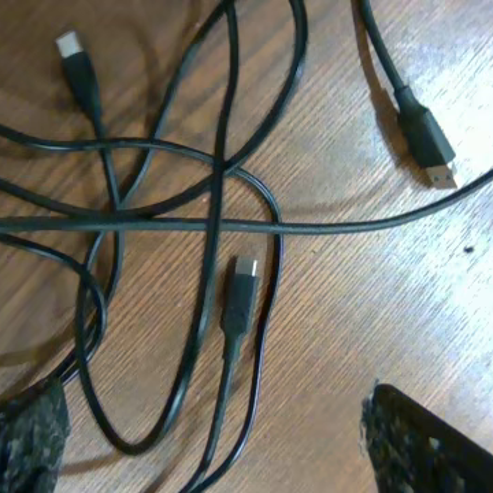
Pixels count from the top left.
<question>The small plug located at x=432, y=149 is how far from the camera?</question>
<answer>Approximately 189 millimetres</answer>
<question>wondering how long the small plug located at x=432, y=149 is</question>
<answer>Approximately 52 millimetres</answer>
